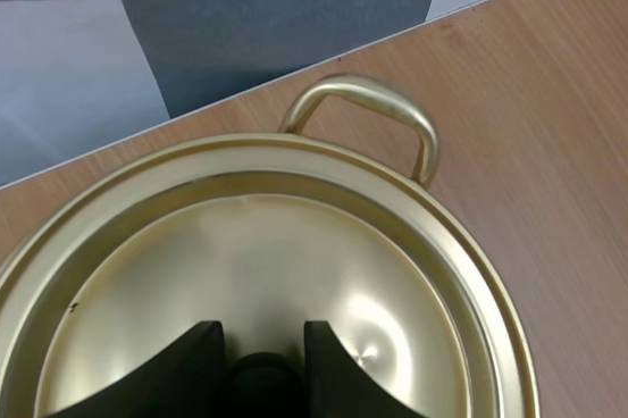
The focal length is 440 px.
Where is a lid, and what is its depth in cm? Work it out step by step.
Pixel: (262, 233)
Edges: (17, 251), (505, 292)
Apparent size = √((505 - 17)² + (292 - 251)²) = 490 px
Actual size ≈ 15.5 cm
Depth = focal length × actual size / apparent size = 440 × 15.5 / 490 = 13.9 cm
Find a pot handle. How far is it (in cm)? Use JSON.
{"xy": [366, 91], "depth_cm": 14.0}
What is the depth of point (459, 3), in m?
0.261
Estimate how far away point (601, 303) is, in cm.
23.3
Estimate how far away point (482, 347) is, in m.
0.145
